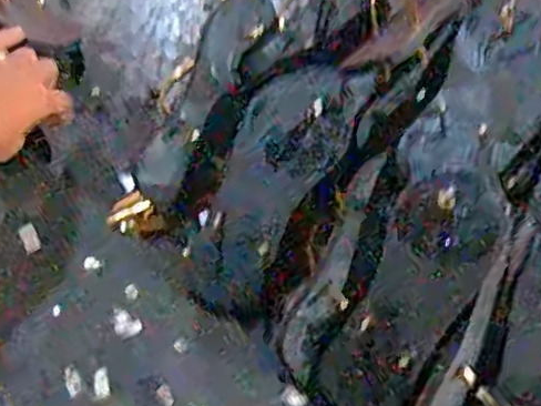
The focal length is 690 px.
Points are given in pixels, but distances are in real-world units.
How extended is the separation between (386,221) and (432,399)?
14.8 centimetres

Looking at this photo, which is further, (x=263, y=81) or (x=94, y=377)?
(x=263, y=81)

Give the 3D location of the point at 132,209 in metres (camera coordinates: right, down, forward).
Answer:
(-0.125, 0.005, 0.624)

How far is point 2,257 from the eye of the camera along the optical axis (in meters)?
0.586

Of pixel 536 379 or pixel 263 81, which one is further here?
pixel 263 81

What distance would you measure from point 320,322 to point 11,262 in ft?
0.877

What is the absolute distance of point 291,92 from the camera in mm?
634

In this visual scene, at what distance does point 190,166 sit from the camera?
634 millimetres

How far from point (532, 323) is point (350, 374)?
15.0 cm

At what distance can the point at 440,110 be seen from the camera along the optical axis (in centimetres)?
61.0

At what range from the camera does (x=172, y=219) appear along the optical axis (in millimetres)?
623

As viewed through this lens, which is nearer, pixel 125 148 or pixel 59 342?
pixel 59 342

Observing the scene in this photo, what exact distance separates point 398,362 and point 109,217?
0.280m

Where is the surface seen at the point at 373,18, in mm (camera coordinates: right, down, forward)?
(99, -178, 660)

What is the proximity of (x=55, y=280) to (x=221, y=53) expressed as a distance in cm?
25.2

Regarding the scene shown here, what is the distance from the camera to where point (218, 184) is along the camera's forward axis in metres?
0.624

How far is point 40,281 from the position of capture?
1.922 feet

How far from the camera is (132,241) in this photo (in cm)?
61.5

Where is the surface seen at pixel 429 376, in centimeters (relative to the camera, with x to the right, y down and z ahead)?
(12.6, 13.8, 55.1)

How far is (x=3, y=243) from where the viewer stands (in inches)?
23.12

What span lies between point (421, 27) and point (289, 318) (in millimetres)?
301
